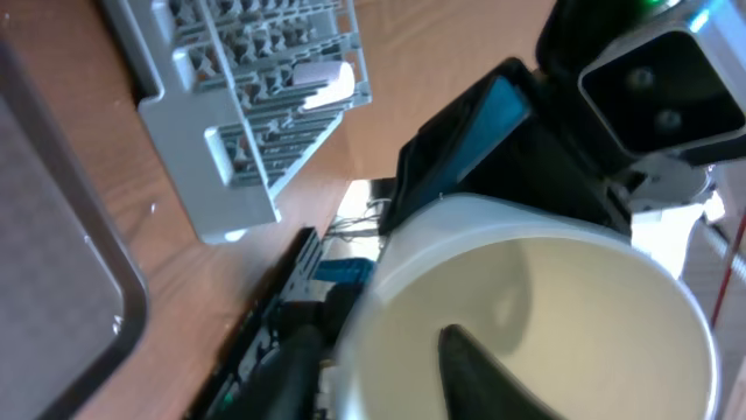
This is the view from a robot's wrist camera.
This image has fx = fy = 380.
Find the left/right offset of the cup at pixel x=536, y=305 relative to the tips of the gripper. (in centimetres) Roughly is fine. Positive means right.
+6
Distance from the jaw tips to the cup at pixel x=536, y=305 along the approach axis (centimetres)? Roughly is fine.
3
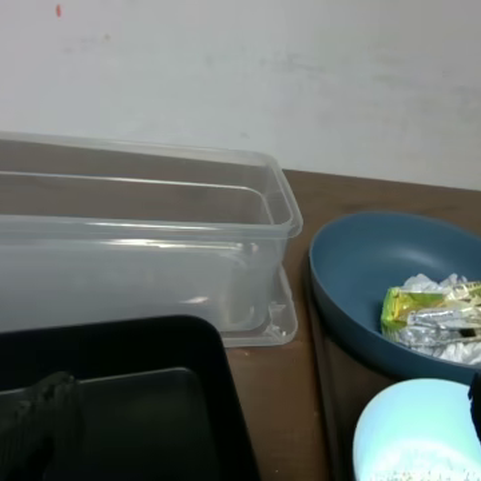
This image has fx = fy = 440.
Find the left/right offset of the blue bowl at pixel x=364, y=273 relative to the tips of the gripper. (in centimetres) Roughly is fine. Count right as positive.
+8
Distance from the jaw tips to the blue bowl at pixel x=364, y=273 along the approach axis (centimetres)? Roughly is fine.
28
